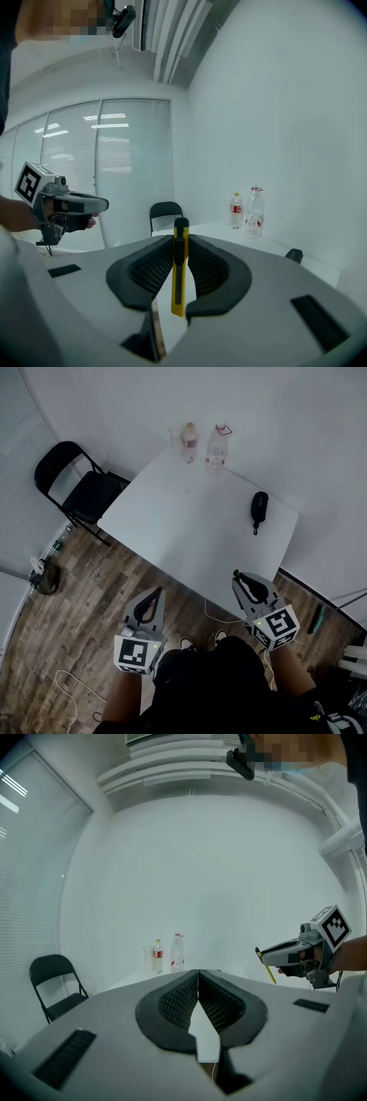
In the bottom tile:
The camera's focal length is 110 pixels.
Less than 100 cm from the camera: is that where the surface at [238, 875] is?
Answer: Yes.
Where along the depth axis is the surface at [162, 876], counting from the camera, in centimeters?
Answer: About 85.7 cm.
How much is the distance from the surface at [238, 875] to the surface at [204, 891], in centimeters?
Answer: About 30.6 cm.
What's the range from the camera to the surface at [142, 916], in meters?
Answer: About 0.855 m.
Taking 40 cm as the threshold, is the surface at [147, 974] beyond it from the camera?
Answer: Yes.
